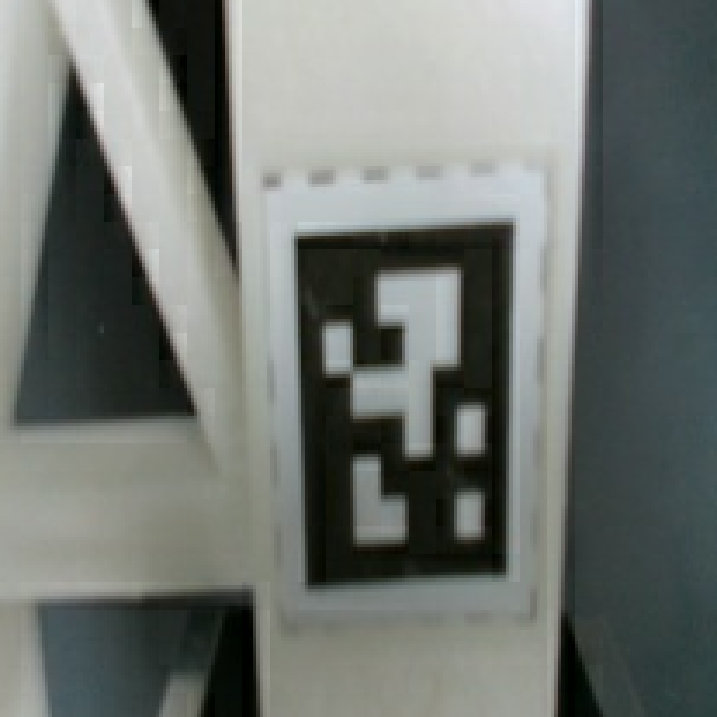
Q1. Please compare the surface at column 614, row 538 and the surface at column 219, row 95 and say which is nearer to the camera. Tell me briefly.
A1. The surface at column 219, row 95, it seems.

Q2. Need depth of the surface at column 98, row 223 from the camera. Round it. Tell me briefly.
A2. 0.12 metres.

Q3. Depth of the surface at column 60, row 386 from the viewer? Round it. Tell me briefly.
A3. 0.12 metres.

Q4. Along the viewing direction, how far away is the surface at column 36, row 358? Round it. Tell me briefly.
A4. 0.12 metres, roughly.

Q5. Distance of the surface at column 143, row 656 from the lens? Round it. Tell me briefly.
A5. Maybe 0.14 metres.

